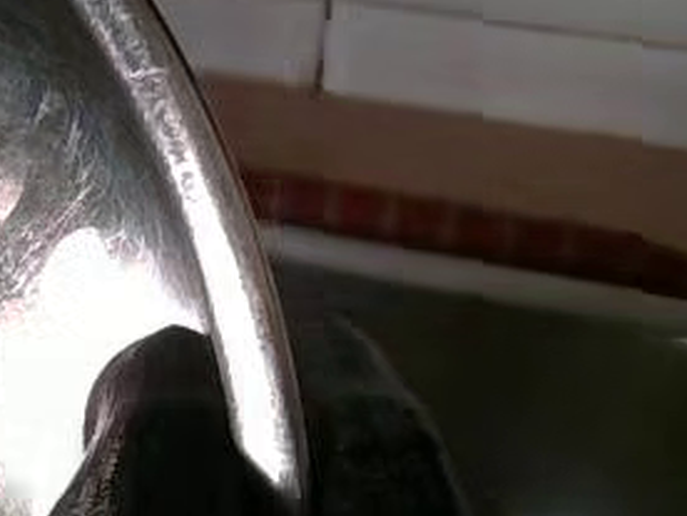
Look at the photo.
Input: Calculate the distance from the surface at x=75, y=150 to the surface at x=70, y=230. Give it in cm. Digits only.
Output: 1.0
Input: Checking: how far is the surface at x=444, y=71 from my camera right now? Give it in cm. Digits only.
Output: 40.0
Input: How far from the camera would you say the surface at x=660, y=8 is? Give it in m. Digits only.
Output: 0.380
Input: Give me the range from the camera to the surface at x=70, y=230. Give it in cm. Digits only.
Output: 12.3
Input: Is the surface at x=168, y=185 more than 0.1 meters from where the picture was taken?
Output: nope
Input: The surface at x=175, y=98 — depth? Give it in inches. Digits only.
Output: 3.1
